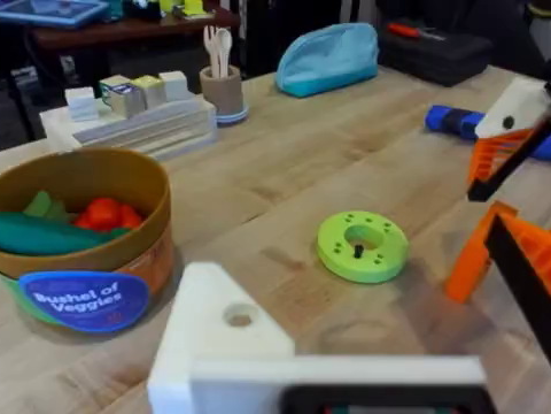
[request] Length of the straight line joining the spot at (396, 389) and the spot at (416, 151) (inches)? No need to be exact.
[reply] Around 21 inches.
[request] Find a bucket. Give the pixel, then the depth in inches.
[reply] (72, 248), 11 inches
